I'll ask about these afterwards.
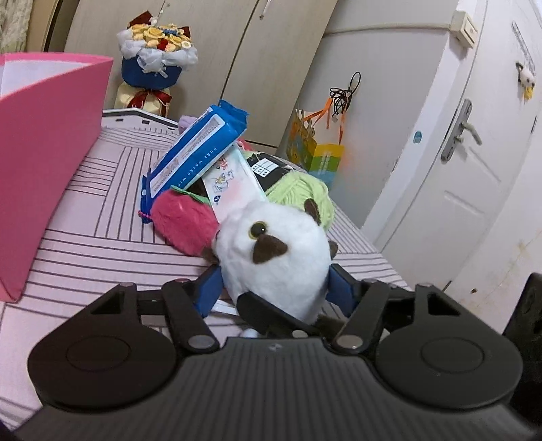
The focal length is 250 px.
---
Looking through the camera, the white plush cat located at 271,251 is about 13.1 cm away.
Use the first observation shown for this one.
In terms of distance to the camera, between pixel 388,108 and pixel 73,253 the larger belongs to pixel 388,108.
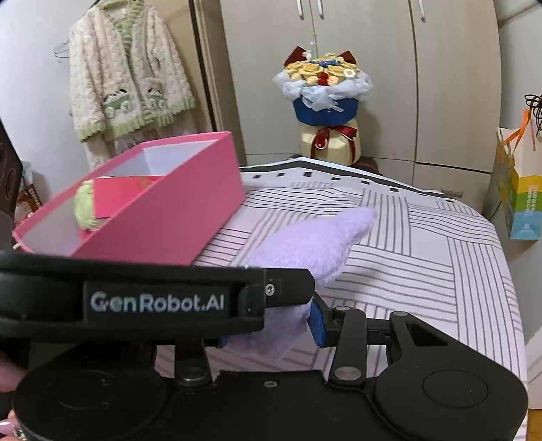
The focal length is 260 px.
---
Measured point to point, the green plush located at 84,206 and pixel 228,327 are 33.2 cm apart.
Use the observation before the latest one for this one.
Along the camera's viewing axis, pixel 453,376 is 3.8 cm out.
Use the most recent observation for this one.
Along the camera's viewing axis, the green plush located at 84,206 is 29.2 cm out.
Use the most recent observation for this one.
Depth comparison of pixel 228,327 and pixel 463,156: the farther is pixel 463,156.
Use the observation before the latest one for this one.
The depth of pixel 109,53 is 64.3 cm.
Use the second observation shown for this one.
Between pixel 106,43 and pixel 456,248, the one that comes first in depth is pixel 456,248.
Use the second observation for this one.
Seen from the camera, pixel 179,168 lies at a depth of 26.2 cm.
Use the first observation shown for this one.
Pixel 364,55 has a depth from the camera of 76.7 cm.
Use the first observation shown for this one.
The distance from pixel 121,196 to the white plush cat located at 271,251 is 16.4 cm.
